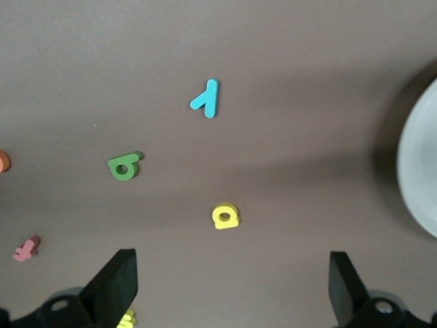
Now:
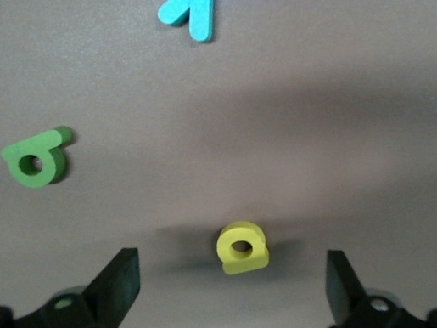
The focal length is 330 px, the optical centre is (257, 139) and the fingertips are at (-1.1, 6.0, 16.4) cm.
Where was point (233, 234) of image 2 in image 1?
[221, 209]
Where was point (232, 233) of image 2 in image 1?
[220, 208]
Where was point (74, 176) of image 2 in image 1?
[142, 175]
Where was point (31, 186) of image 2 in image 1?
[121, 179]
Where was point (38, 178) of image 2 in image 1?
[125, 176]
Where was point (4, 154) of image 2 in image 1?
[109, 163]
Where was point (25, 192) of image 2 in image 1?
[118, 182]
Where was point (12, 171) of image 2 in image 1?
[112, 172]
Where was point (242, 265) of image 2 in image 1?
[225, 225]
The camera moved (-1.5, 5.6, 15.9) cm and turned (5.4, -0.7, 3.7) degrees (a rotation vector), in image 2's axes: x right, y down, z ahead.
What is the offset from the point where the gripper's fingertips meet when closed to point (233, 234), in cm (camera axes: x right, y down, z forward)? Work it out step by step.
Same point in image 1: (221, 209)
Lens distortion: small, but the parallax is too slight for a reliable depth
Depth ≈ 16.4 cm
Right of the camera = (x - centre x) · depth / focal length = (233 - 257) · 16.4 / 330 = -1.2 cm
Down from the camera = (y - centre y) · depth / focal length = (234 - 139) · 16.4 / 330 = 4.7 cm
From the fingertips = (right, down, depth) - fingertips = (-1.2, 4.7, 16.4) - (-1.1, 6.0, 16.4) = (-0.1, -1.3, 0.0) cm
Would closing now pinch that exact spot? maybe
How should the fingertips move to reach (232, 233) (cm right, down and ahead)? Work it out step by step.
Same point in image 1: (220, 208)
Lens distortion: small, but the parallax is too slight for a reliable depth
Depth ≈ 16.4 cm
Right of the camera = (x - centre x) · depth / focal length = (232 - 257) · 16.4 / 330 = -1.2 cm
Down from the camera = (y - centre y) · depth / focal length = (233 - 139) · 16.4 / 330 = 4.7 cm
From the fingertips = (right, down, depth) - fingertips = (-1.2, 4.7, 16.4) - (-1.1, 6.0, 16.4) = (-0.1, -1.3, 0.0) cm
Would closing now pinch that exact spot? maybe
